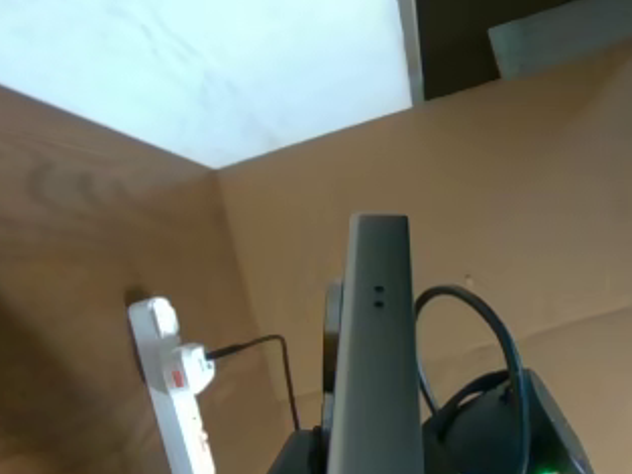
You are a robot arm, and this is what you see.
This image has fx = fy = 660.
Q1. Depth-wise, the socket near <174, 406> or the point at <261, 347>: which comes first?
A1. socket near <174, 406>

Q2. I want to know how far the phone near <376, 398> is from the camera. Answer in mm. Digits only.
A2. 85

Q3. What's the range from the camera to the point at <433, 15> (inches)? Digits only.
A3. 41.2

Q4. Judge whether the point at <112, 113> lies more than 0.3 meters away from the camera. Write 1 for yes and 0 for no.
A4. 1

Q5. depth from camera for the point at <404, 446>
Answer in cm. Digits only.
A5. 7.8

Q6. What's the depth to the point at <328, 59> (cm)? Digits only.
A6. 73.7

